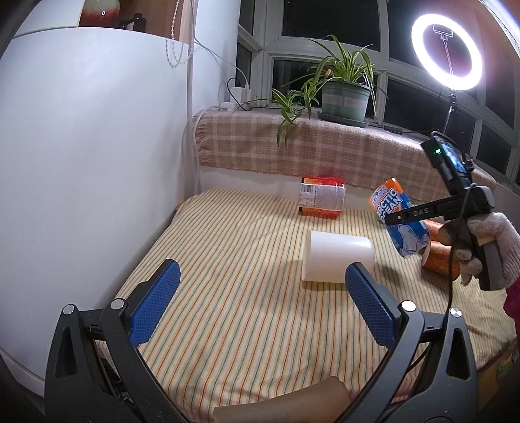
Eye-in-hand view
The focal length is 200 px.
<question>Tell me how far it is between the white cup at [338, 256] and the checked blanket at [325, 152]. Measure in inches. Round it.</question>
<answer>around 10 inches</answer>
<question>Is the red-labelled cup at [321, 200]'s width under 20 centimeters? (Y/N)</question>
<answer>Y</answer>
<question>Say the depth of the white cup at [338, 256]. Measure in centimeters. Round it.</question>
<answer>around 24 centimeters</answer>
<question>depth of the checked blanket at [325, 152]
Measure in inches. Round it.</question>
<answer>around 17 inches</answer>
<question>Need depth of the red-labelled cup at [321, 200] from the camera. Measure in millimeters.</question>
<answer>around 400 millimeters</answer>
